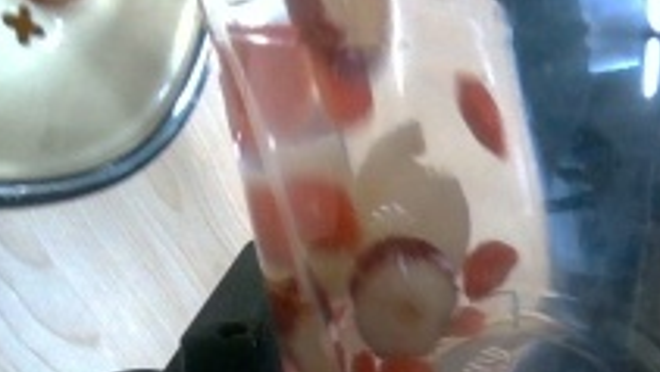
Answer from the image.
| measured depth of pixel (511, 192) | 6.1cm |
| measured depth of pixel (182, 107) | 13.2cm |
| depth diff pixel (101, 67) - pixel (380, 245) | 6.5cm |
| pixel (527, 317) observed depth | 6.4cm |
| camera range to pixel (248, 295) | 7.9cm |
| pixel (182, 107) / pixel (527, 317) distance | 8.6cm |
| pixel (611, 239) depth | 6.1cm |
